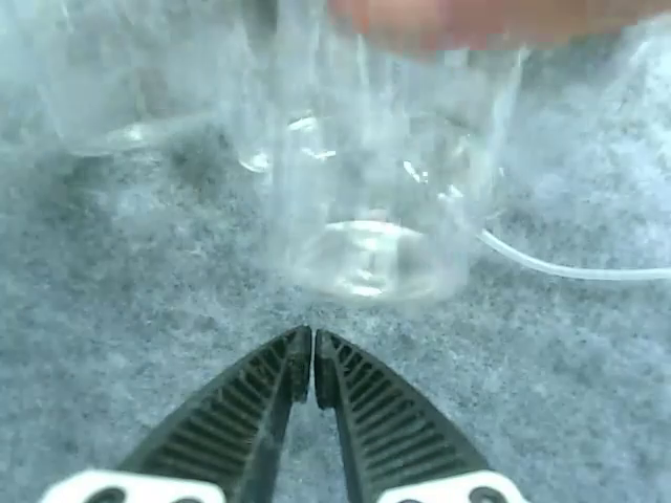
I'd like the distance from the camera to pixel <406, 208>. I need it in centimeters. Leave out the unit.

14.2

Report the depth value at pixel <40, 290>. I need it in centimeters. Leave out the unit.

13.3

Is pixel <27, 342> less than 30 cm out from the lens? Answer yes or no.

Yes

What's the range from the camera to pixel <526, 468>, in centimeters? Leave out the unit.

13.3

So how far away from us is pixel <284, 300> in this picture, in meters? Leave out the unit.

0.137

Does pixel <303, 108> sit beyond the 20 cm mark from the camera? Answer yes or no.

No

